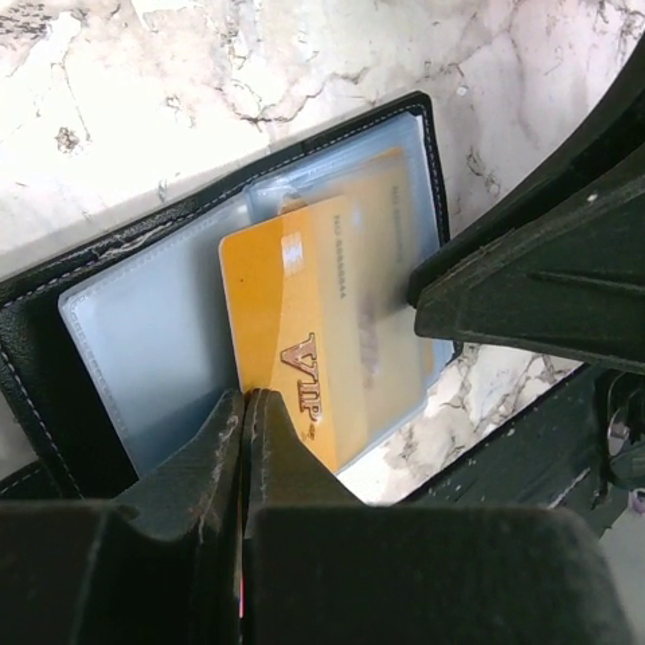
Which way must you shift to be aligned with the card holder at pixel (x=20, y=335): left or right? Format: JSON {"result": "left"}
